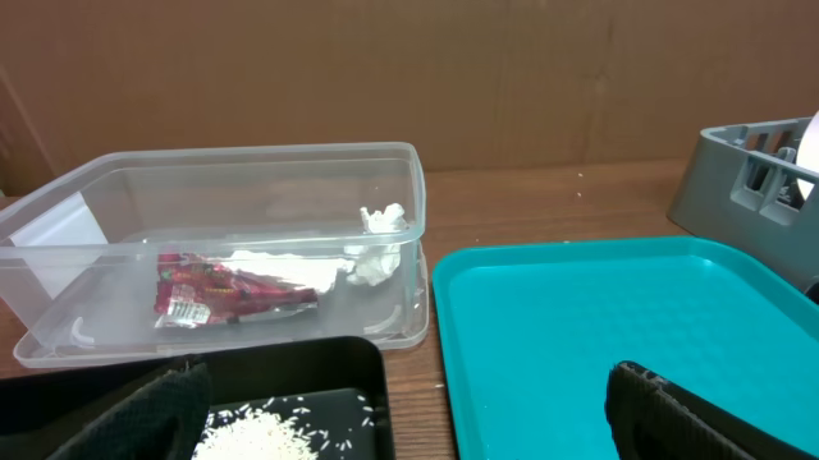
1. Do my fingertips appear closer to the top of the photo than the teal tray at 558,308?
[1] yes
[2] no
2
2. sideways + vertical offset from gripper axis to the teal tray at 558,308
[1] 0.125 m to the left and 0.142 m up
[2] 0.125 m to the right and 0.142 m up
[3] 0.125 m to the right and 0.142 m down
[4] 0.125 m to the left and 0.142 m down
3
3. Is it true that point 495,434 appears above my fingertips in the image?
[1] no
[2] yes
1
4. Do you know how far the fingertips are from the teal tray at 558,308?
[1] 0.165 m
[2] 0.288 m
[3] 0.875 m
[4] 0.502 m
2
